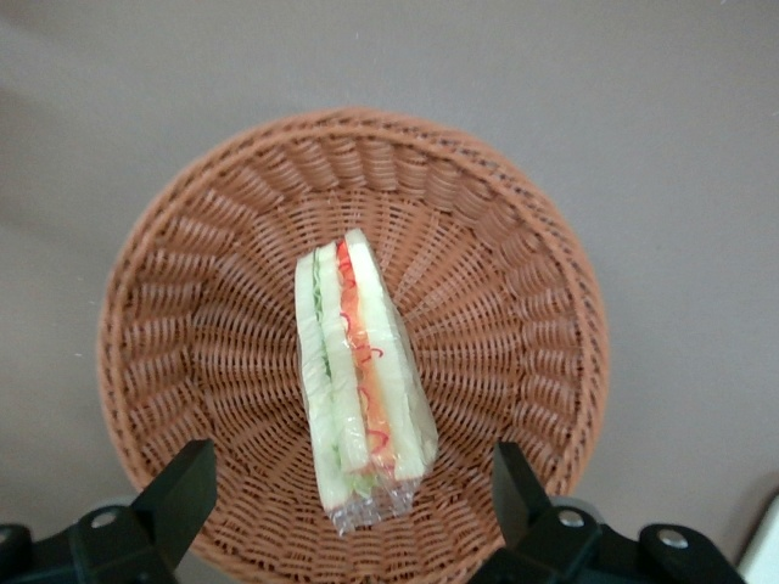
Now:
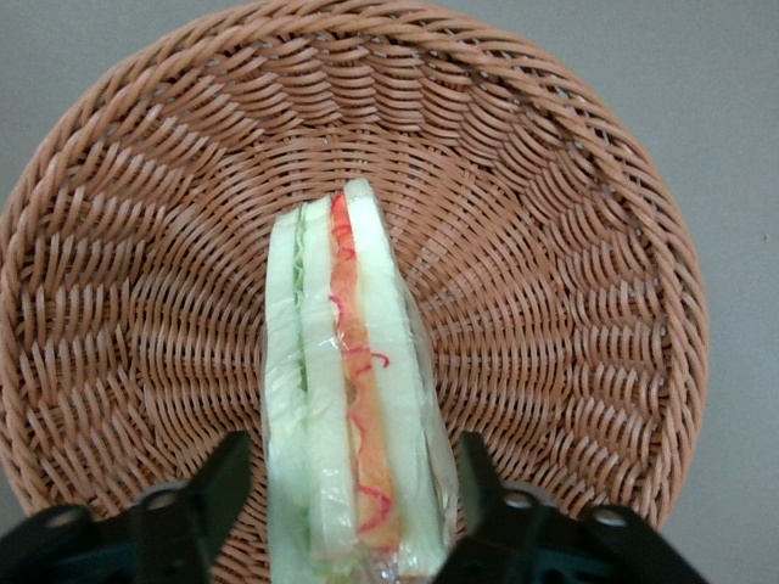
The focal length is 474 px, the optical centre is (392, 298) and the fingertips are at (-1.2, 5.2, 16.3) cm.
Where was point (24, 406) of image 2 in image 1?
[128, 406]
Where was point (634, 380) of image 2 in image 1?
[562, 358]
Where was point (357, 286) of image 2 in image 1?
[358, 305]
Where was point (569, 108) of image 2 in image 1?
[493, 176]
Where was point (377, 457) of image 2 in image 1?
[378, 411]
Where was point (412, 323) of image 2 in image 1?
[397, 327]
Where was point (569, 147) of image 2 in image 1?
[497, 200]
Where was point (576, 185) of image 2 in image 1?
[506, 224]
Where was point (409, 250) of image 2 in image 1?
[394, 276]
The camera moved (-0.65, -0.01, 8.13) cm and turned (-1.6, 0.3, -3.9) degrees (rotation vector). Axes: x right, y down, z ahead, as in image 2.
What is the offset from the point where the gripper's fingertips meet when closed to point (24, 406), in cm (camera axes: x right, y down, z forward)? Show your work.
Match in image 1: (128, 406)
Lens distortion: small
Corrected for the turn = (128, 406) rotated by (1.6, -0.3, 3.9) degrees = (120, 374)
Parallax in x = 120 - 24 = 96 px
Pixels from centre = 120 - 392 = -272 px
Depth = (focal length * move right - pixels from centre * move ahead) / parallax = (474 * (-0.65) - (-272) * 8.13) / 96 = (-308.1 - (-2211.36)) / 96 = 1903.26 / 96 = 19.8 cm
Right of the camera: about -15.5 cm
Down from the camera: about 4.6 cm
From the fingertips = (right, down, depth) - fingertips = (-15.5, 4.6, 19.8) - (-1.2, 5.2, 16.3) = (-14.3, -0.6, 3.5) cm
Between the fingers? no
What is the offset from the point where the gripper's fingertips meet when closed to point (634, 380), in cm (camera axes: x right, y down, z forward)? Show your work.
Match in image 1: (562, 358)
Lens distortion: small
Corrected for the turn = (562, 358) rotated by (1.6, -0.3, 3.9) degrees = (555, 356)
Parallax in x = 555 - 634 = -79 px
Pixels from centre = 555 - 392 = 163 px
Depth = (focal length * move right - pixels from centre * move ahead) / parallax = (474 * (-0.65) - 163 * 8.13) / (-79) = (-308.1 - 1325.19) / (-79) = -1633.29 / (-79) = 20.7 cm
Right of the camera = (x - centre x) * depth / focal length = (634 - 392) * 20.7 / 474 = 10.6 cm
Down from the camera = (y - centre y) * depth / focal length = (380 - 298) * 20.7 / 474 = 3.6 cm
From the fingertips = (right, down, depth) - fingertips = (10.6, 3.6, 20.7) - (-1.2, 5.2, 16.3) = (11.8, -1.6, 4.4) cm
Between the fingers? no
